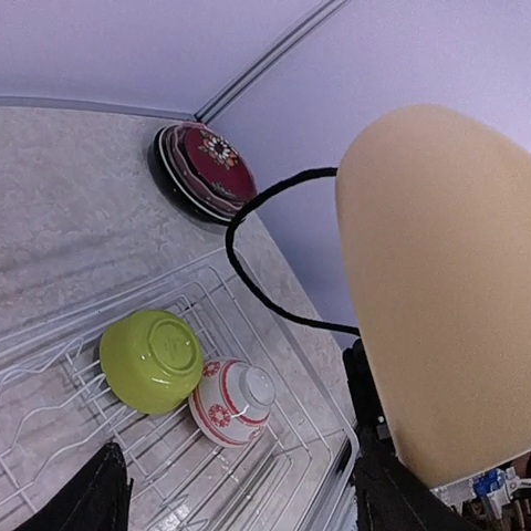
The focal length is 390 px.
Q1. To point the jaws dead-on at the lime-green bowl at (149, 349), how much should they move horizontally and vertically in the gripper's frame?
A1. left: 0.079 meters, down: 0.135 meters

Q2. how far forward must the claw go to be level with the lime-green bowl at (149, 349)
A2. 0.218 meters

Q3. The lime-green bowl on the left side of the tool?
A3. yes

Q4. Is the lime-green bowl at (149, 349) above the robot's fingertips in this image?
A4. yes

